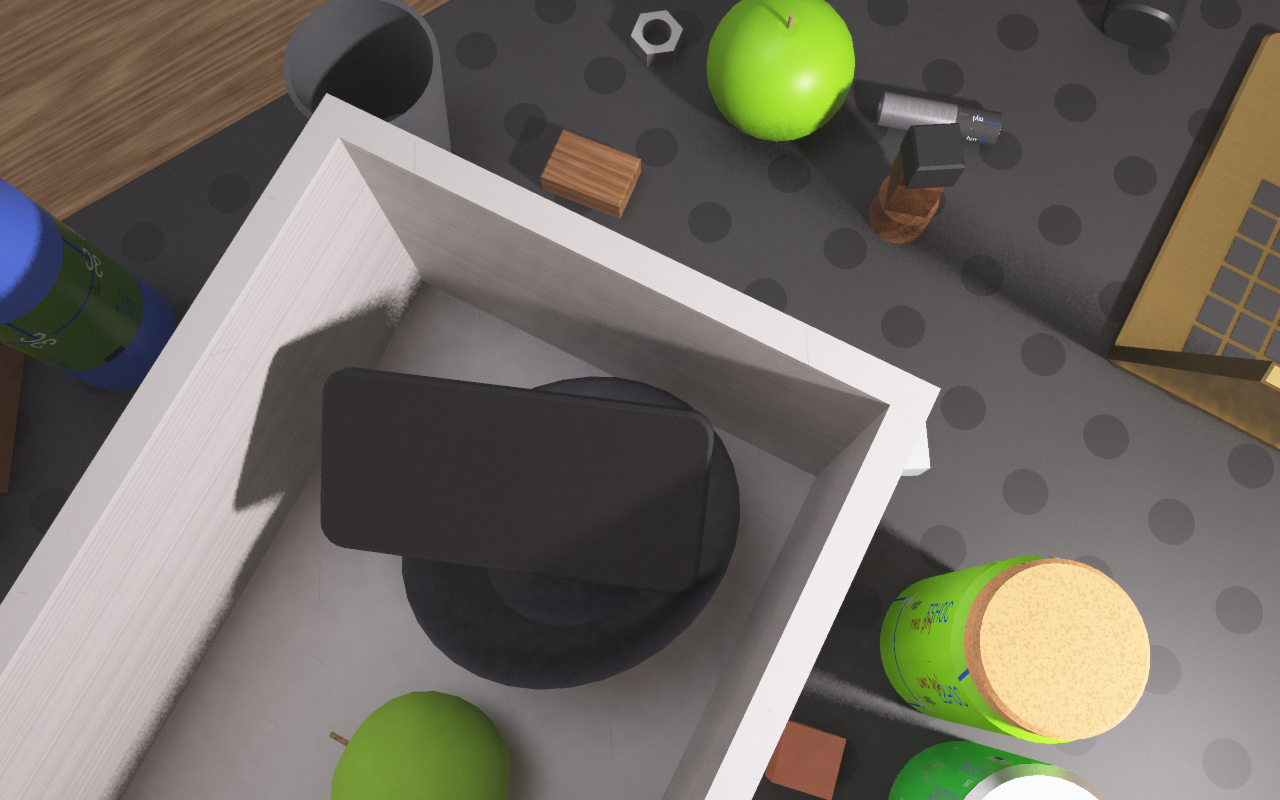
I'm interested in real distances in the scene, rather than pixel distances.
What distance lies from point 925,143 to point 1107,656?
0.25m

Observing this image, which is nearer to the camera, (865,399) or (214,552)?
(865,399)

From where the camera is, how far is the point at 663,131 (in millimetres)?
594

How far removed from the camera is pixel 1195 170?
0.58 m

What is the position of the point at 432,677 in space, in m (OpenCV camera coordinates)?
(-0.103, 0.137, 0.524)

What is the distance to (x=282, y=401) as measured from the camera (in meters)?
0.47

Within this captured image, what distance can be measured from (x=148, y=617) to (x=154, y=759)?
11.1cm

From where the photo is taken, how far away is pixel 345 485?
435mm

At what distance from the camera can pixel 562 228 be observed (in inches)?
15.74

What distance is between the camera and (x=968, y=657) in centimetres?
39.3

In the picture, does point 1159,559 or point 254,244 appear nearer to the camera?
point 254,244

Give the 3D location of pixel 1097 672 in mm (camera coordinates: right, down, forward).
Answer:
(165, 98, 383)

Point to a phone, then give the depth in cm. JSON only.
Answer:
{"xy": [515, 478], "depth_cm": 42.4}

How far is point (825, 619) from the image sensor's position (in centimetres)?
36.7

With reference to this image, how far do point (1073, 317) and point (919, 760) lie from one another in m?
0.25

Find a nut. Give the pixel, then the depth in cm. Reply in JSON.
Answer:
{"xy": [656, 26], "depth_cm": 60.2}

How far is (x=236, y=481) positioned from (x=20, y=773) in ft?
0.45

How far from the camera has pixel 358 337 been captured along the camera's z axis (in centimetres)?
52.0

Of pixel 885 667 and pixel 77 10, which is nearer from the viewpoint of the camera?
pixel 885 667
